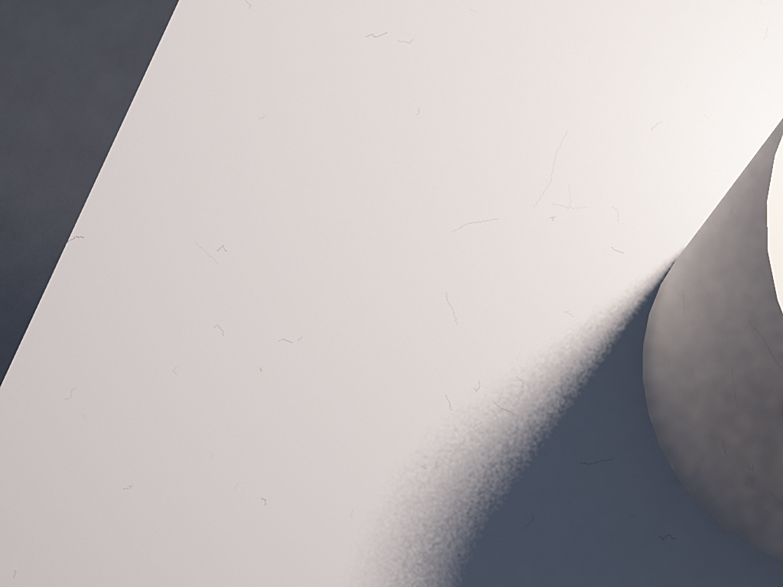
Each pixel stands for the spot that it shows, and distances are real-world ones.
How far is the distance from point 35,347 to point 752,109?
0.137 metres

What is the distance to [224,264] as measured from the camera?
222 mm

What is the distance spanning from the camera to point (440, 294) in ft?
0.722

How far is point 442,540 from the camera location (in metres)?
0.209

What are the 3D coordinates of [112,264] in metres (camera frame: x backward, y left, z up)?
(-0.222, 0.050, 0.005)

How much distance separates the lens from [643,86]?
0.230 metres

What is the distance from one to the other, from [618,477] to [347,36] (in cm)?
9.5

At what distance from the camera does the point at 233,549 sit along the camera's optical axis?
0.684 feet

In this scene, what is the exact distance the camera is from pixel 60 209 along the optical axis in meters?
1.752

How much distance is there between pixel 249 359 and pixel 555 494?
5.8 cm

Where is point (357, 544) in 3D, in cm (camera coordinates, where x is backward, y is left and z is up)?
(-20.9, 0.6, -4.2)

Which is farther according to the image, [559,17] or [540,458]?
[559,17]

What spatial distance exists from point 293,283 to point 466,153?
4.0cm

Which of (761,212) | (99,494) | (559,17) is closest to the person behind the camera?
(761,212)

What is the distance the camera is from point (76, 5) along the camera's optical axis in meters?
1.836

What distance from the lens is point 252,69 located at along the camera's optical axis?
0.760 ft

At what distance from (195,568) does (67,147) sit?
64.82 inches

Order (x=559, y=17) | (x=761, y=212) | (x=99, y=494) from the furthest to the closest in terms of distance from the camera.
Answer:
(x=559, y=17) > (x=99, y=494) > (x=761, y=212)

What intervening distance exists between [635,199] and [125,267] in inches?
3.64

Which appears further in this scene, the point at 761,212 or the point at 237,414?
the point at 237,414

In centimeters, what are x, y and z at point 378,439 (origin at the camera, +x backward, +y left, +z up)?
(-21.3, 0.2, -2.5)

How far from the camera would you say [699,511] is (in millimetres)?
210
